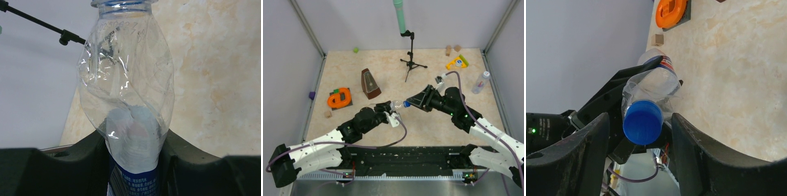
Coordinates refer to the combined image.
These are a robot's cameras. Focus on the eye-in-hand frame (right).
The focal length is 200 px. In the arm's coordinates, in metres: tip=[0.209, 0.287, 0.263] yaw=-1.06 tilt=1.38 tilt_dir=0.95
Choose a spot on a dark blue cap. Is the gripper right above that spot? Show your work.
Dark blue cap: pixel (642, 123)
Where the gripper would land: (640, 114)
Gap right in the image ≈ 0.000 m
Gap up in the image ≈ -0.006 m
Image right, in the arm's axes = (cos(yaw), sin(yaw)) = (cos(-1.06), sin(-1.06)) = (0.489, -0.872)
Image up, in the arm's axes = (-sin(yaw), cos(yaw)) = (0.872, 0.489)
Move = gap right × image right + gap up × image up = 0.000 × (0.489, -0.872) + (-0.006) × (0.872, 0.489) = (-0.005, -0.003) m
Goal = tip + move = (0.209, 0.287) + (-0.005, -0.003) = (0.204, 0.284) m
Length of the move = √((-0.005)² + (-0.003)²) = 0.006 m
Lined up (within 0.02 m)? 0.006 < 0.02, so yes
